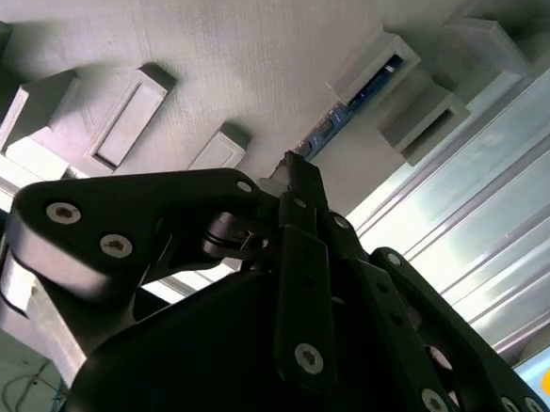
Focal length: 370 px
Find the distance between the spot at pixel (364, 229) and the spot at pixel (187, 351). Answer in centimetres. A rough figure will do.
about 18 centimetres

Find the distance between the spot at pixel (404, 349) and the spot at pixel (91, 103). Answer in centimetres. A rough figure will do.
about 18 centimetres

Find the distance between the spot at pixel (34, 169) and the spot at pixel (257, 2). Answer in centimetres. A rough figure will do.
about 16 centimetres

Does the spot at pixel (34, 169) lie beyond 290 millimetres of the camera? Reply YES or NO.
NO

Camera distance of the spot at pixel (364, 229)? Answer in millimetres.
about 233 millimetres

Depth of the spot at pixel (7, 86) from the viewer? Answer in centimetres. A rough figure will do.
about 18 centimetres

